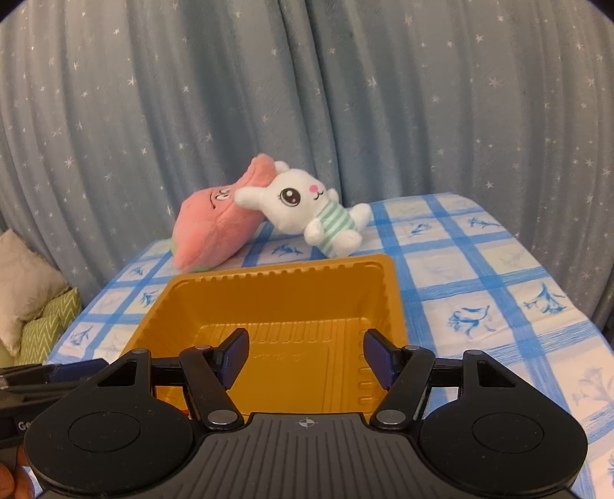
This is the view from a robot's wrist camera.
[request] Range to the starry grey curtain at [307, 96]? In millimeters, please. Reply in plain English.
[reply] The camera depth at the starry grey curtain at [307, 96] is 520 millimeters.
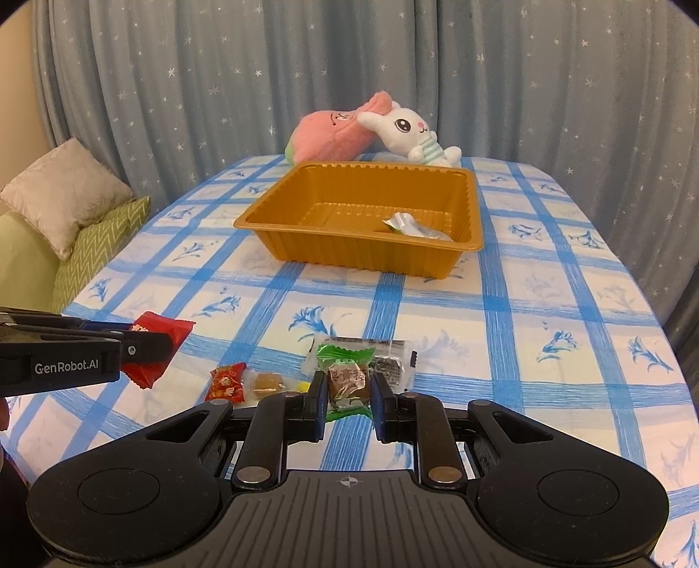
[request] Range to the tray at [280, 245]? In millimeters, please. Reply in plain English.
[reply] The camera depth at the tray at [280, 245] is 369 millimeters.
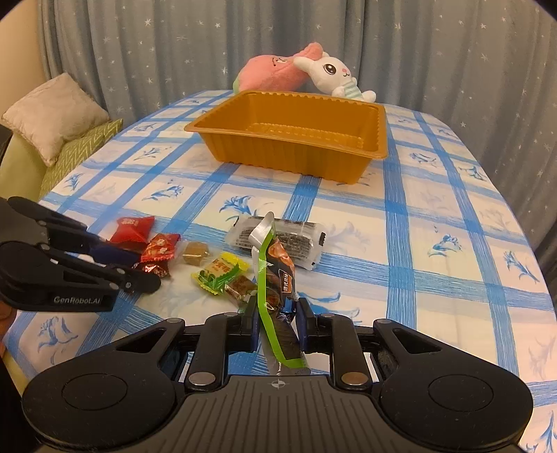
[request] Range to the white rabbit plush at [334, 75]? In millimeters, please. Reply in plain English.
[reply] The camera depth at the white rabbit plush at [334, 75] is 462 millimeters.
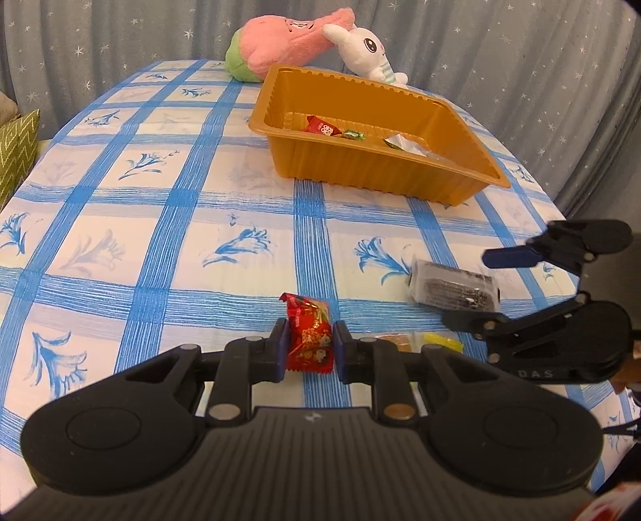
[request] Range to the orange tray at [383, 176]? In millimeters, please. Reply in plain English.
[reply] The camera depth at the orange tray at [383, 176] is 279 millimeters.
